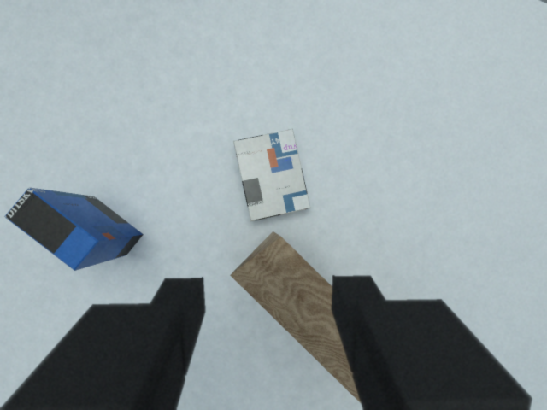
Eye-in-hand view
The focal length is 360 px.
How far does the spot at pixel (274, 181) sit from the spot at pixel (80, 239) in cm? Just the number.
14.6
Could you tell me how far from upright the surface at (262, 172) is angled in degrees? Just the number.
90
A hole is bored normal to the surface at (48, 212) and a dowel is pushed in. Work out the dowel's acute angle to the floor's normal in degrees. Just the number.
0
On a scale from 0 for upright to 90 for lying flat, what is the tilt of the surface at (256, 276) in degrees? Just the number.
31
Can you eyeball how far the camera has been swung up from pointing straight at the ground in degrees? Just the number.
4
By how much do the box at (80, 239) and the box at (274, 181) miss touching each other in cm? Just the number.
9.0
